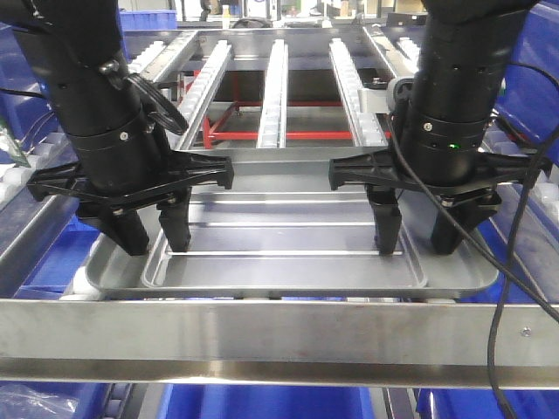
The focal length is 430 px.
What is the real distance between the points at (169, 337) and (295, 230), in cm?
15.3
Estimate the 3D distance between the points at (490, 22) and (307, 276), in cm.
22.6
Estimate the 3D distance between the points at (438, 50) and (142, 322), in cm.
28.5
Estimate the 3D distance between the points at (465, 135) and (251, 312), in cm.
19.9
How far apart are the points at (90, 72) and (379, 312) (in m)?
0.255
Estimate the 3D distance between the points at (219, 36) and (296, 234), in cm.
89.5
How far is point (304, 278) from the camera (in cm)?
36.6
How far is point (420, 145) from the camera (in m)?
0.310
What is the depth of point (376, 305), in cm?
31.6
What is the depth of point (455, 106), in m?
0.283
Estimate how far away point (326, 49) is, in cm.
114.2
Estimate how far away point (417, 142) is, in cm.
31.3
